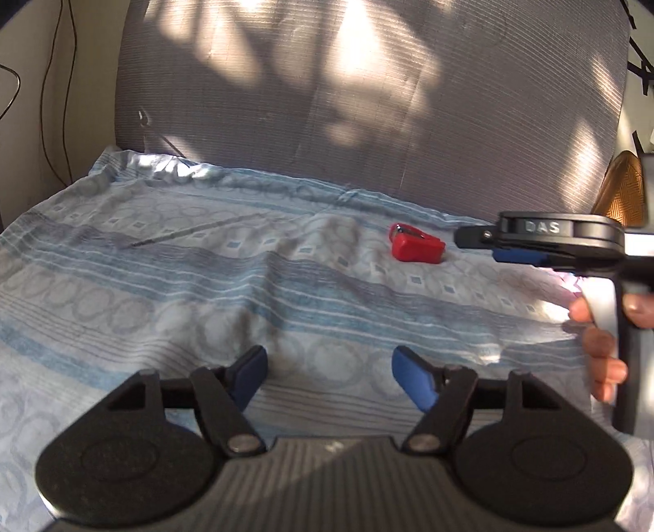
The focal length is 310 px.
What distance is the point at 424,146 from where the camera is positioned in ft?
1.178

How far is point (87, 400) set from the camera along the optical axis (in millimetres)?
101

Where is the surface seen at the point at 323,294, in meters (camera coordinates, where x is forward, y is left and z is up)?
(0.213, 0.007, -0.010)

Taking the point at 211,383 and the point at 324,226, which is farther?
the point at 324,226

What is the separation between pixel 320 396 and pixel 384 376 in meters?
0.040

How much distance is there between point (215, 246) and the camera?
243 mm

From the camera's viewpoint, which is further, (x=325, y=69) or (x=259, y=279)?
(x=325, y=69)

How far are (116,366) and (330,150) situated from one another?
0.342 meters

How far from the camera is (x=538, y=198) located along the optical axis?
38.5cm

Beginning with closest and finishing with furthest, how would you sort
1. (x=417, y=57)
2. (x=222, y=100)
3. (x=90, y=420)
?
(x=90, y=420) → (x=417, y=57) → (x=222, y=100)

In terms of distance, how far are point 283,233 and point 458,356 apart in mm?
188

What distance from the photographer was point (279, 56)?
0.293 meters

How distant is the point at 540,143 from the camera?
335 millimetres

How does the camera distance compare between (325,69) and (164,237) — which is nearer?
(164,237)

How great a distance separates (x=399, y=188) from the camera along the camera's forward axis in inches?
15.54

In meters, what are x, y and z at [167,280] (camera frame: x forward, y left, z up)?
(0.192, 0.117, 0.000)

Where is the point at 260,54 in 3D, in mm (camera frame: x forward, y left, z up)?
(290, 89, 276)

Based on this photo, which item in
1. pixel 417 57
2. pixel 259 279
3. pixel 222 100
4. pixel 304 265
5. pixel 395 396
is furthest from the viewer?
pixel 222 100

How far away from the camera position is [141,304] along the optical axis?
0.166 m

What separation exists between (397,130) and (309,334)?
0.969 feet

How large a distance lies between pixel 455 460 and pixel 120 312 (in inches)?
7.49

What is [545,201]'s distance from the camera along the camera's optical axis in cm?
38.6

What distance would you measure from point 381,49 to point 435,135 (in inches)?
5.23
